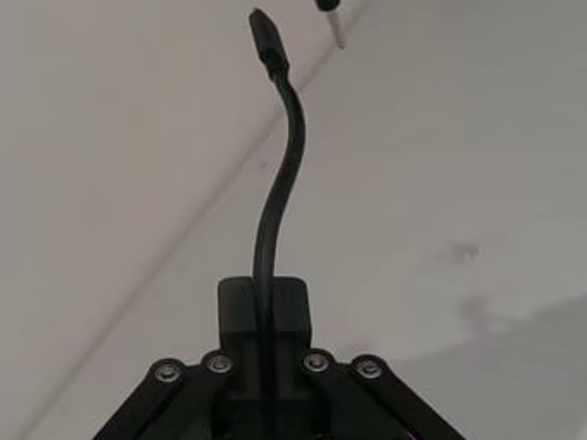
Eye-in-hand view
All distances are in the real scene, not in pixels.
**I'm wondering how far the spot at pixel (145,275) is from the spot at pixel (151,221).**
2.0 inches.

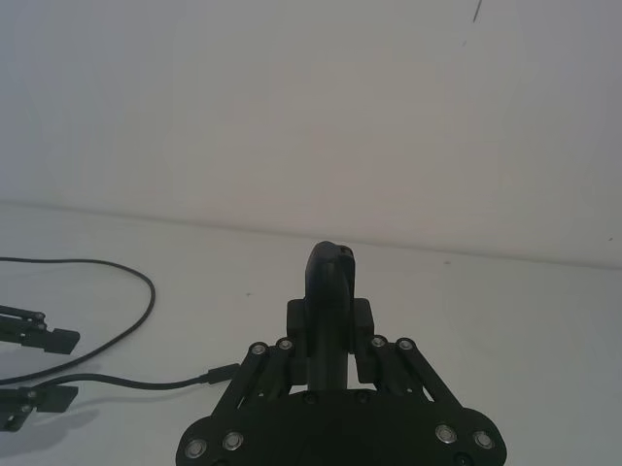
**I'm wondering how far the spot at pixel (586,271) is from the spot at pixel (539,177).**
5.0 inches.

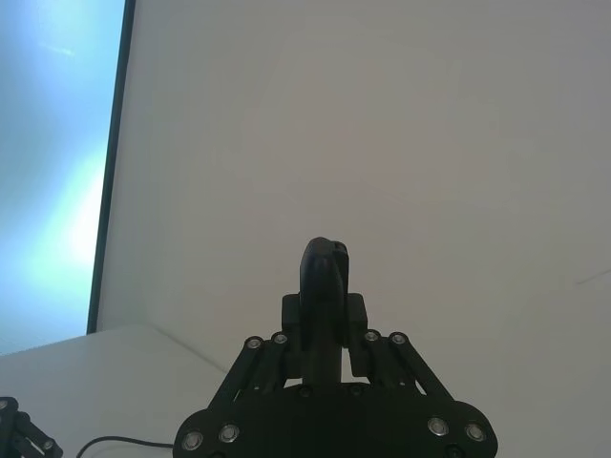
**I'm wondering how far the spot at pixel (235,17) is from the spot at pixel (567,59).**
20.9 inches.

